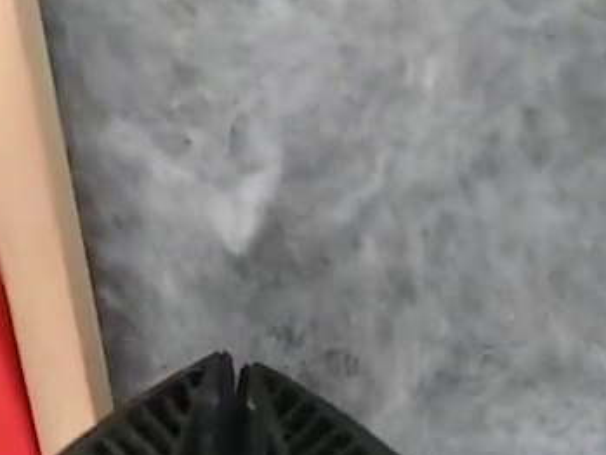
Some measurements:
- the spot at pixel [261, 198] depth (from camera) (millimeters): 121
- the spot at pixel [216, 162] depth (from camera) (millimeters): 121
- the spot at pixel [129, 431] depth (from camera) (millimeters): 102
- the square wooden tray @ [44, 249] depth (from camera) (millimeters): 117
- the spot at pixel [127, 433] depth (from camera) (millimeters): 102
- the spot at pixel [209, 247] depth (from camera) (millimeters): 123
